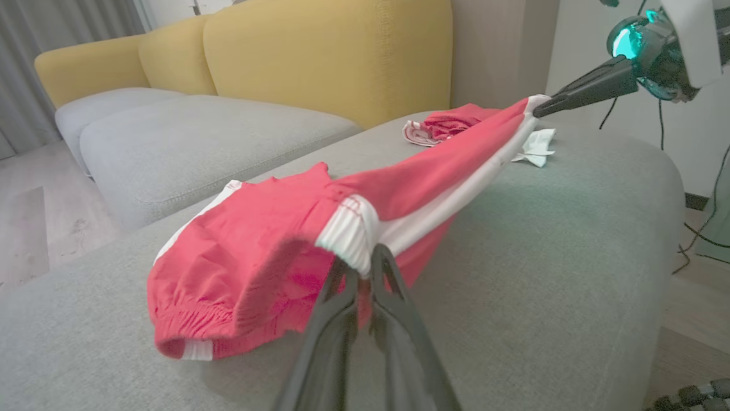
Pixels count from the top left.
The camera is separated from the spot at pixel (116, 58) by 214.6 cm.
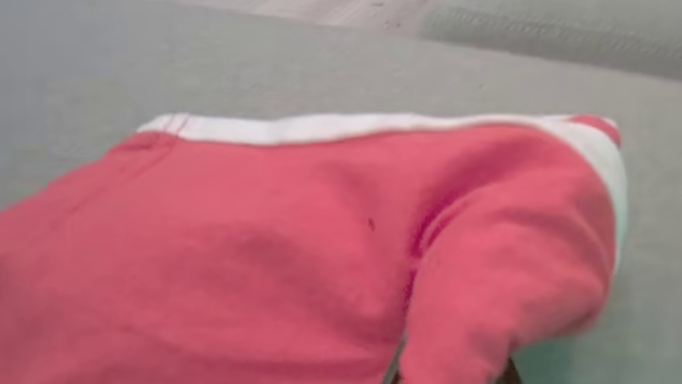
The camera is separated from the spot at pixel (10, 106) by 28.9 cm.
